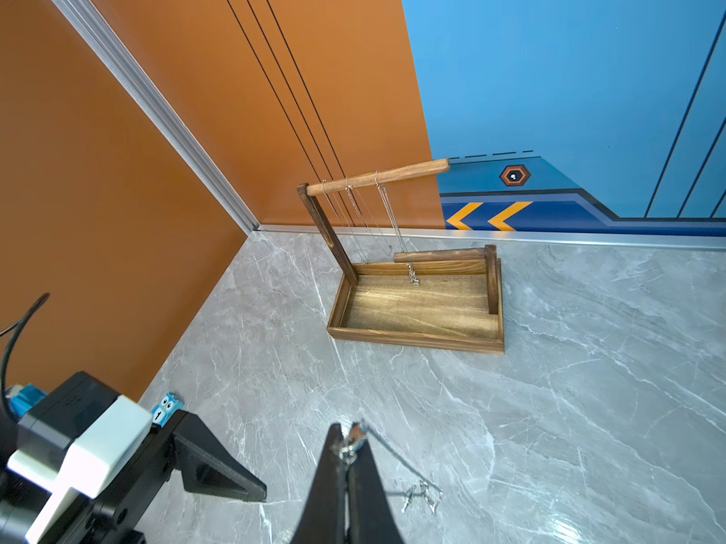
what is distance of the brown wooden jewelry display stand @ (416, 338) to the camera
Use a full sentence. Looking through the camera, the brown wooden jewelry display stand @ (416, 338) is about 20.6in away.
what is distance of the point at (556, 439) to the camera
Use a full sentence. Looking through the camera, the point at (556, 439) is about 16.1in away.
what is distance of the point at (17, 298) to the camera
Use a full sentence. Looking through the camera, the point at (17, 298) is about 21.0in away.
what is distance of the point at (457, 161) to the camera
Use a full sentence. Looking through the camera, the point at (457, 161) is about 22.1in away.
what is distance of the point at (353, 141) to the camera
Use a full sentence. Looking through the camera, the point at (353, 141) is about 23.9in away.
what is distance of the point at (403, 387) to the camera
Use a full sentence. Looking through the camera, the point at (403, 387) is about 20.1in away.
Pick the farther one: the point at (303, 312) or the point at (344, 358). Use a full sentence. Of the point at (303, 312) and the point at (344, 358), the camera is farther from the point at (303, 312).
